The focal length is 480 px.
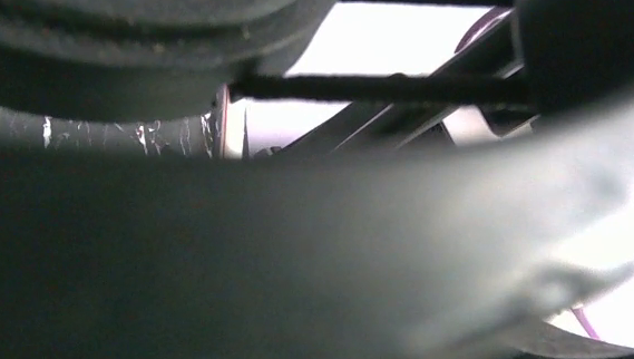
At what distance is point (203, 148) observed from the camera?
50.8 cm

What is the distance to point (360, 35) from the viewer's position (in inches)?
24.03

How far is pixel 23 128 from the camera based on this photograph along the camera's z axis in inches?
10.99

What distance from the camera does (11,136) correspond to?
0.886 ft

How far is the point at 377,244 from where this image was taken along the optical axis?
0.169 feet

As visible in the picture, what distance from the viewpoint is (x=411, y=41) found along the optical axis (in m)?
0.60

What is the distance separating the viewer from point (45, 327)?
0.147 feet

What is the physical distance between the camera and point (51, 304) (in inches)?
1.77
